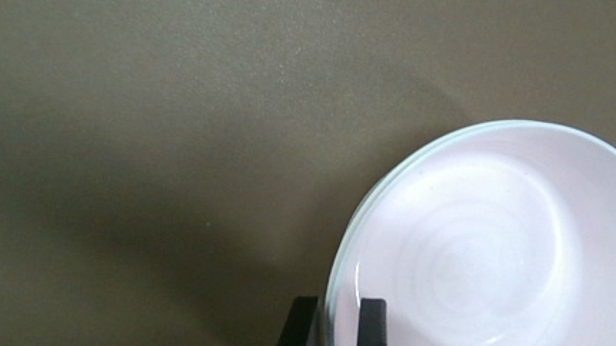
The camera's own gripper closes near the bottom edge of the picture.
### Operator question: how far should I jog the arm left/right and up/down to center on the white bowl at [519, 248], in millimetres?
right 64 / up 12

